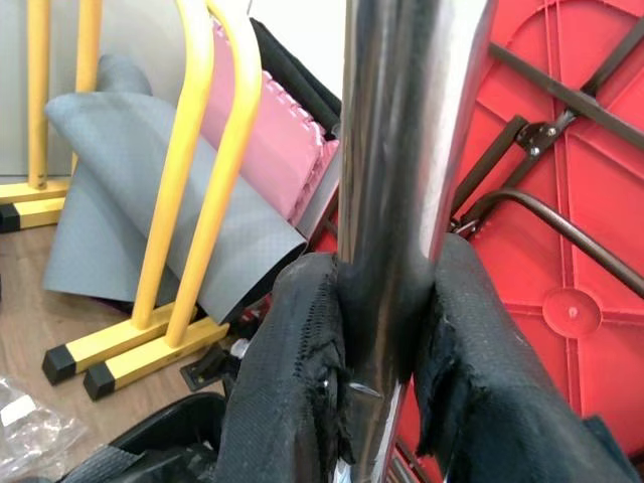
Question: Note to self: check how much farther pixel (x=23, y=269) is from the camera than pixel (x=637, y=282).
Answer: About 0.535 m.

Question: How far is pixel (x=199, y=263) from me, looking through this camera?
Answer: About 0.724 m.

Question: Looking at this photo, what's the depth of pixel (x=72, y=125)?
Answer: Pixel (x=72, y=125) sits about 0.844 m away.

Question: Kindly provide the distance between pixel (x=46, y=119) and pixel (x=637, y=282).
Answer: Just about 1.145 m.

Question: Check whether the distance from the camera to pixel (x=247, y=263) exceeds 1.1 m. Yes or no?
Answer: no

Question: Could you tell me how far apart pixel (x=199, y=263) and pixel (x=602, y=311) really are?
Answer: I get 0.610 m.

